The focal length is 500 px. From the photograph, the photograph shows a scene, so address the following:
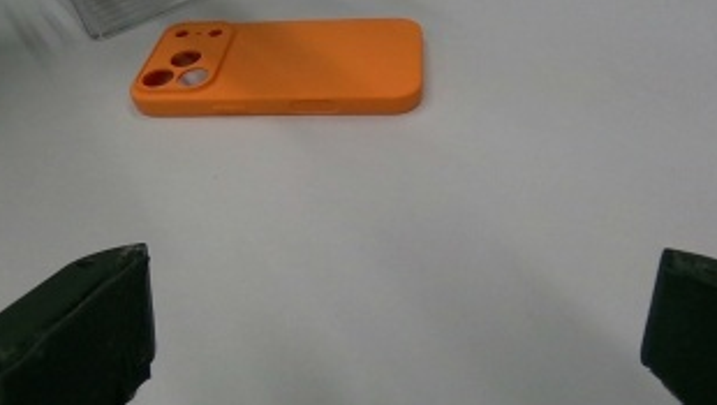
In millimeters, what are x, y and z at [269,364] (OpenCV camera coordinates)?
(-30, 55, 169)

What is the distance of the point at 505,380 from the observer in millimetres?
160

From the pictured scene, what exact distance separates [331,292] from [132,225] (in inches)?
3.77

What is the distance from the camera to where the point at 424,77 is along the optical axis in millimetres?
273

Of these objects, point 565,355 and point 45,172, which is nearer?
point 565,355

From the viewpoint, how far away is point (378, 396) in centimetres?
15.9

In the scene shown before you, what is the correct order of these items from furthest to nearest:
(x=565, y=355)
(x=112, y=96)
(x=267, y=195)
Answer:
(x=112, y=96)
(x=267, y=195)
(x=565, y=355)

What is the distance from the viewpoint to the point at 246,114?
0.26 m

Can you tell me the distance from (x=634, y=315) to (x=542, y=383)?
1.68 inches

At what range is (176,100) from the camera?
25.5 centimetres

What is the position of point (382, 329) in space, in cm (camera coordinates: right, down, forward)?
(0.8, 4.5, 17.5)

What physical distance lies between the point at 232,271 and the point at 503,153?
12.9 cm

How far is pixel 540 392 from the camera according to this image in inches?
6.16

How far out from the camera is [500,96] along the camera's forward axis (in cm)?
25.7

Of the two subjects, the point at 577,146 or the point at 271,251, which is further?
the point at 577,146

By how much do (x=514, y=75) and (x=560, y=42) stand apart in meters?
0.04

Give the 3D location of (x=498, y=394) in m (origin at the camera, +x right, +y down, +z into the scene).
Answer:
(0.044, 0.061, 0.157)

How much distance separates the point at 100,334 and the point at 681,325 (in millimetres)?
85

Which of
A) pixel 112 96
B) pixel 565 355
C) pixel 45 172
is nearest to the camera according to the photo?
pixel 565 355

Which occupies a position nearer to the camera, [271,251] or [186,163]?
[271,251]

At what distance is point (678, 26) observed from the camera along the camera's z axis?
0.948 ft

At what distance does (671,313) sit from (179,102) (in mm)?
238

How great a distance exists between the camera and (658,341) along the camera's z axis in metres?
0.08
